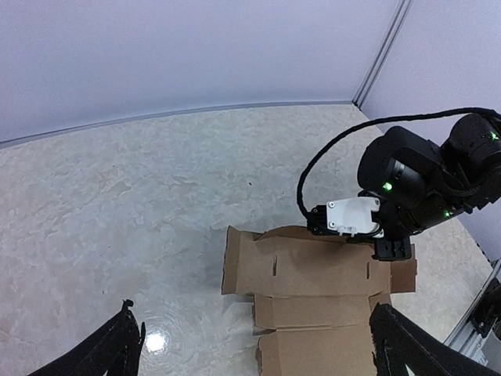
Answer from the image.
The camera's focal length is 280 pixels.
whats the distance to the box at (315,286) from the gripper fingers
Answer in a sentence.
The fingertips are 32.6 centimetres from the box.
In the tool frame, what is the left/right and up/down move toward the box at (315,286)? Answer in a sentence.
Shift 9.7 centimetres to the right and 21.7 centimetres down.
